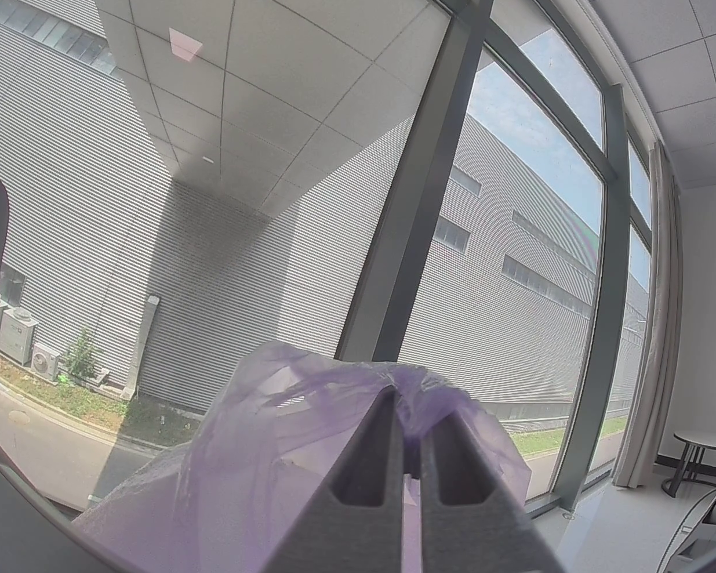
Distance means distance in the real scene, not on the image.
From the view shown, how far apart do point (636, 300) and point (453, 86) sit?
7.378ft

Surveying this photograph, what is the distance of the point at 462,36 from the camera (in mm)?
749

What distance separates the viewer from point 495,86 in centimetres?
96.5

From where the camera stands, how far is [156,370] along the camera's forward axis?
23.90 inches

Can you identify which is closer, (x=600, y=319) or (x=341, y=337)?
(x=341, y=337)

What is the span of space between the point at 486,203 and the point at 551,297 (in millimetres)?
578

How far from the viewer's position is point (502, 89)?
98.2 centimetres

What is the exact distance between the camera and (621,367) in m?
1.621

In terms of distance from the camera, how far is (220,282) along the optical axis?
2.185 feet

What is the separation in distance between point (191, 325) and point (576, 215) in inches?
65.74

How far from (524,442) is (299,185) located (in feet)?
4.533

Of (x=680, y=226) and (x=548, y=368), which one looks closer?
(x=548, y=368)

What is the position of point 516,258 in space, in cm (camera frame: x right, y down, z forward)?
(60.4, -9.4, 104.7)

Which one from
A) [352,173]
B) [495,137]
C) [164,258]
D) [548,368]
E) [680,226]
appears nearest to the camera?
[164,258]

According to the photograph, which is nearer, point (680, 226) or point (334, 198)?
point (334, 198)

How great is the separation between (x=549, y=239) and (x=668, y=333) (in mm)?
1599

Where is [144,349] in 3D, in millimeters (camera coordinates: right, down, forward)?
(-464, 150, 596)

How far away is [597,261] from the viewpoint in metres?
1.392

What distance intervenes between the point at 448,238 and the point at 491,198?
26.8cm

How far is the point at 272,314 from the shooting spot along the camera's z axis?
709 mm

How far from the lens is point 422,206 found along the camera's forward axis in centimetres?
68.0

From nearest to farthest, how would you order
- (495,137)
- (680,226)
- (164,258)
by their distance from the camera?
1. (164,258)
2. (495,137)
3. (680,226)

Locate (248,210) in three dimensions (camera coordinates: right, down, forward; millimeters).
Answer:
(-262, -170, 683)
